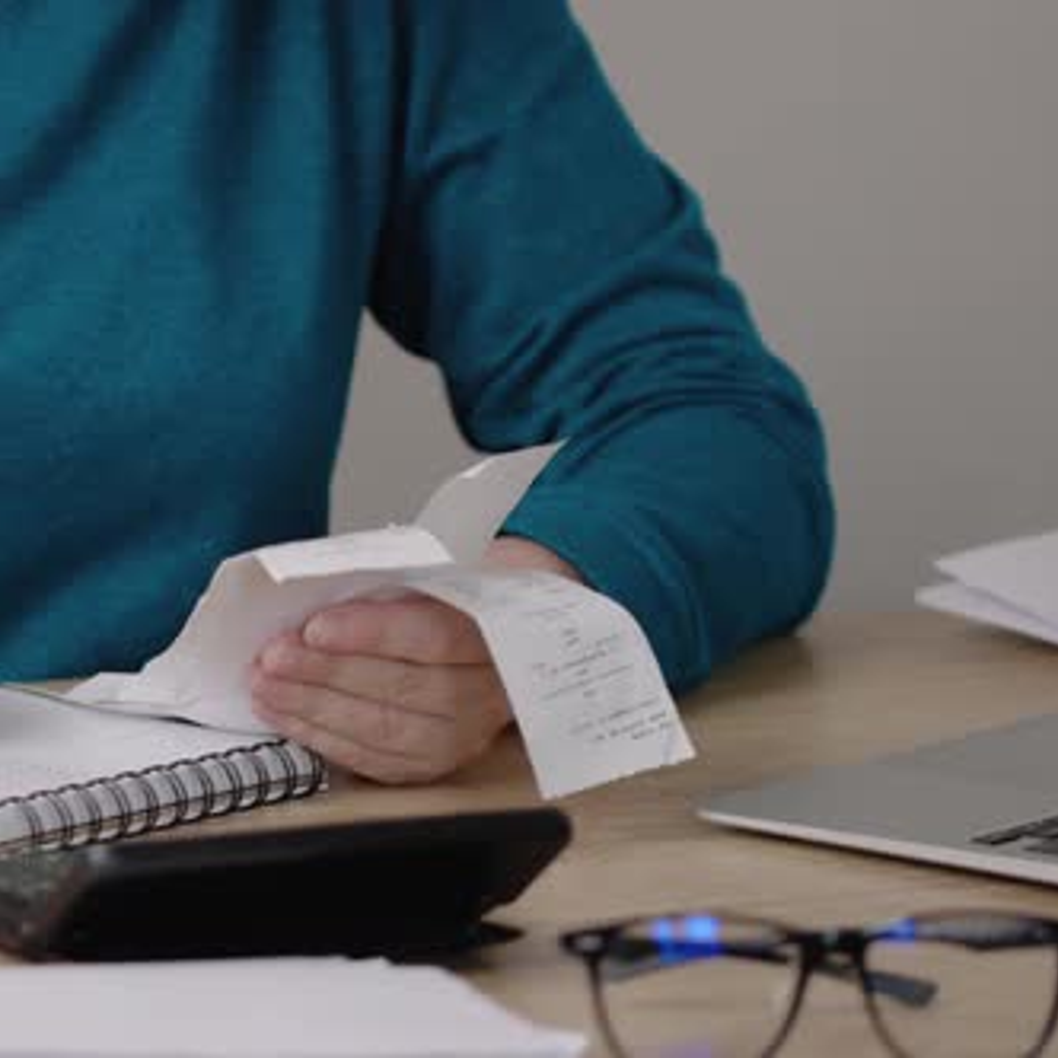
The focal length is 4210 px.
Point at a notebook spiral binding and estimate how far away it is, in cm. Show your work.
Pixel: (151, 798)
Edges: (7, 842), (323, 766)
Span in the image = sqrt((323 - 7)**2 + (842 - 766)**2) = 325 px
Actual span ~ 9.0 cm
Depth = focal length * actual span / span in the image = 4210 * 9.0 / 325 = 116.6 cm
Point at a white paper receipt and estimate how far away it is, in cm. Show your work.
Pixel: (434, 556)
Edges: (84, 683), (658, 664)
Span in the image = sqrt((658 - 84)**2 + (683 - 664)**2) = 574 px
Actual span ~ 16.5 cm
Depth = focal length * actual span / span in the image = 4210 * 16.5 / 574 = 121.0 cm
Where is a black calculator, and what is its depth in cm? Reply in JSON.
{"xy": [250, 893], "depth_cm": 98.8}
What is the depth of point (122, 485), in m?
1.46
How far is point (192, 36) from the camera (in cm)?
150.4
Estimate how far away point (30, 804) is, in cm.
113.1
